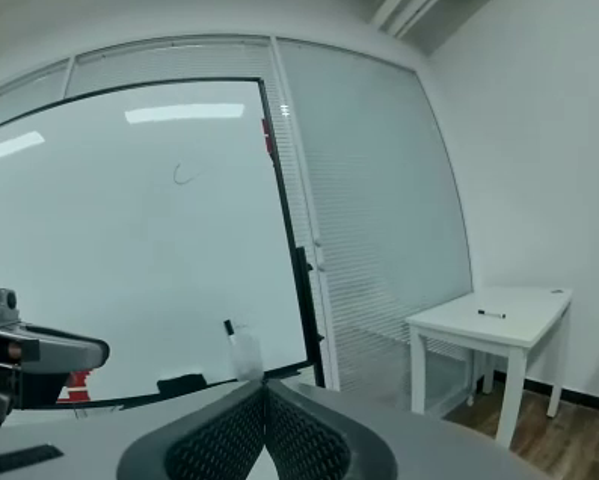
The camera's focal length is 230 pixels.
What distance is there between point column 382, row 242 and point column 101, row 358?
Options: 1.15 meters | 0.55 meters

1.15 meters

Tell me the distance from the viewpoint to point column 67, row 251.
Options: 1.20 meters | 2.06 meters | 0.40 meters | 0.70 meters

0.40 meters

If I drew a straight line from point column 189, row 411 to point column 183, row 159, how long would it be?
Options: 0.63 meters | 0.90 meters

0.63 meters

Please tell me the depth of point column 183, row 159 as seen from the camera.
Options: 0.33 meters | 0.56 meters

0.56 meters

Compute the depth of point column 231, row 85 in camera coordinates.
Options: 1.09 meters | 0.23 meters | 0.38 meters | 0.65 meters

0.65 meters

Tell me the distance from the viewpoint to point column 100, row 387.
Options: 0.53 meters | 0.37 meters

0.37 meters

At what distance from the camera does point column 382, row 242 appear?
Options: 1.13 meters | 2.61 meters | 1.72 meters

1.13 meters

